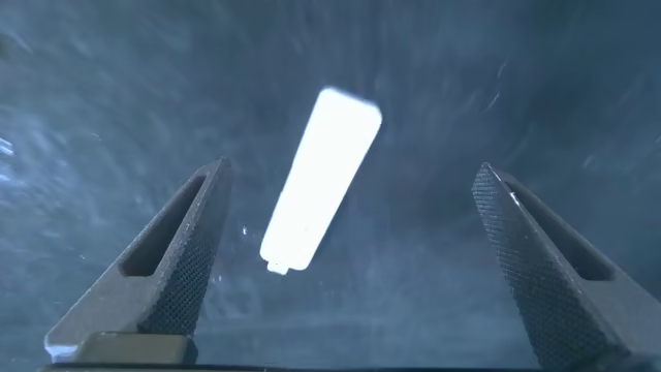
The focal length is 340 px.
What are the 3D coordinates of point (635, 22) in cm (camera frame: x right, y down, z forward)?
(14.3, -7.7, 15.5)

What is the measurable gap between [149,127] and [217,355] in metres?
0.236

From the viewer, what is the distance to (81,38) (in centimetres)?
17.2

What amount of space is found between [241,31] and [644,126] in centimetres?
22.2

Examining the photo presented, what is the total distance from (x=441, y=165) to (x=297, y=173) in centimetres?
8.7

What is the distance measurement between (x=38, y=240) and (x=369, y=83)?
10.64 inches

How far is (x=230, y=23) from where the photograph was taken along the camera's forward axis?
0.164m

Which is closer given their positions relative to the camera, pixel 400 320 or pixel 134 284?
pixel 134 284

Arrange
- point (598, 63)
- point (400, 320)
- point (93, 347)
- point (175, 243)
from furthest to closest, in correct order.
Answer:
1. point (400, 320)
2. point (598, 63)
3. point (175, 243)
4. point (93, 347)

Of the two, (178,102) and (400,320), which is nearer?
(178,102)

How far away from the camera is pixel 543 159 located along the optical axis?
0.196 m

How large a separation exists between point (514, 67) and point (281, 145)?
5.16 inches

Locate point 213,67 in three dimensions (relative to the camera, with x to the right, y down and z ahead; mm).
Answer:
(-61, -64, 177)

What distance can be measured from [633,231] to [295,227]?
0.225 meters

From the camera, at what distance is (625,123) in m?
0.181

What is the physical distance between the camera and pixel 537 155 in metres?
0.194

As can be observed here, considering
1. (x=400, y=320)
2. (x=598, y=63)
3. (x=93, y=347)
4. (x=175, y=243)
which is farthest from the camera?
(x=400, y=320)

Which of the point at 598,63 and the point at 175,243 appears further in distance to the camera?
the point at 598,63

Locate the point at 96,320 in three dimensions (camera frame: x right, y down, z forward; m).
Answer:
(-0.047, 0.027, 0.067)

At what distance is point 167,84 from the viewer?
183 millimetres

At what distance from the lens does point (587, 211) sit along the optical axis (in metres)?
0.214

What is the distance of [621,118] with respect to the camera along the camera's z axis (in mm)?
180

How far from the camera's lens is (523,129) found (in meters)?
0.186
